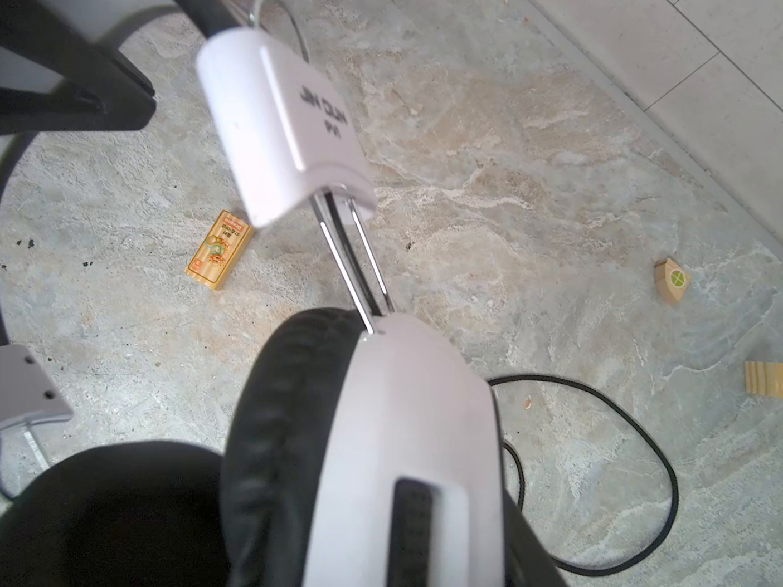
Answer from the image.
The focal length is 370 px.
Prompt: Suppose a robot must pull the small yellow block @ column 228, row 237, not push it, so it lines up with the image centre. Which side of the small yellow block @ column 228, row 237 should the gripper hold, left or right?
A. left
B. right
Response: B

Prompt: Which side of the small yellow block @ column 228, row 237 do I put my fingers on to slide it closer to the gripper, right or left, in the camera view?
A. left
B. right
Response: A

